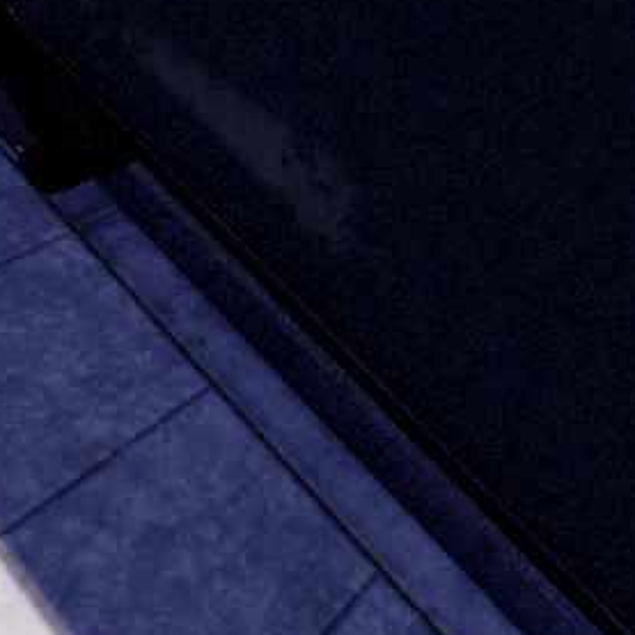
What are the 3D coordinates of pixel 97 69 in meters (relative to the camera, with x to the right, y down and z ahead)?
(-1.04, -1.18, 3.38)

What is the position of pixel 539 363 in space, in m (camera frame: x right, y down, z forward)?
(0.74, 0.14, 2.46)

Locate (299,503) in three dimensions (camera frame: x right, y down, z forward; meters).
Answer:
(-0.08, 0.90, 3.82)

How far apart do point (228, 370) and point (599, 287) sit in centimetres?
235

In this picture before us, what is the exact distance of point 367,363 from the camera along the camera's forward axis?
306 centimetres

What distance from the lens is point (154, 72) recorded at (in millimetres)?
3095

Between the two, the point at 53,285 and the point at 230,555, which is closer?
the point at 230,555

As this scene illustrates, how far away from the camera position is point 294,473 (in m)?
3.89

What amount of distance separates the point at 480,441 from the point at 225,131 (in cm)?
159

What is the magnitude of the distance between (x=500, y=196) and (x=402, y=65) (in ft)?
1.70

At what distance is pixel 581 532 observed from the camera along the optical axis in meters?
2.72

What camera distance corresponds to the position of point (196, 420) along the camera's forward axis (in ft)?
12.8

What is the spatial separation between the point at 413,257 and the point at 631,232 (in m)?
0.80

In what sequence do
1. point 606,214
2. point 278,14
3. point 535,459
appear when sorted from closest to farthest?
point 606,214 < point 278,14 < point 535,459

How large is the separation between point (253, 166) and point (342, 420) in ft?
6.30

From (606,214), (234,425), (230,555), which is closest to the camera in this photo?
(606,214)

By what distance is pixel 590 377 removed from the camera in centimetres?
235

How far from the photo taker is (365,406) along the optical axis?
458 centimetres

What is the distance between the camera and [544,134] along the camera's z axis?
2031mm

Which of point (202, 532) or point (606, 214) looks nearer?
point (606, 214)

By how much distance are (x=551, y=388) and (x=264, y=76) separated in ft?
4.95

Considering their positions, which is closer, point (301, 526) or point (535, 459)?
point (535, 459)

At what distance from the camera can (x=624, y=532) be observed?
2.58 meters
